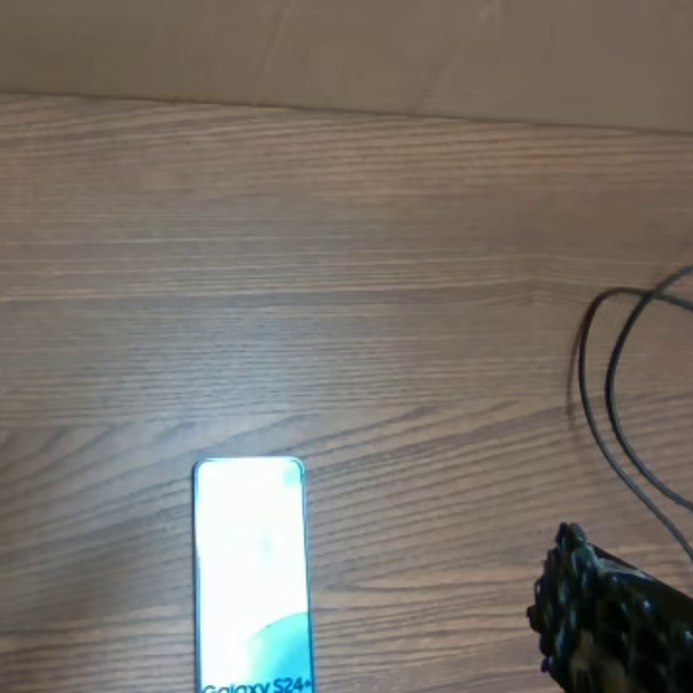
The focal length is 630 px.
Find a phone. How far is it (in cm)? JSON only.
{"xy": [249, 526], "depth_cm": 41.8}
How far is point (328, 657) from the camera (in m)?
0.42
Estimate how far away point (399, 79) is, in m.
0.50
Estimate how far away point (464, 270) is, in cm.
51.9
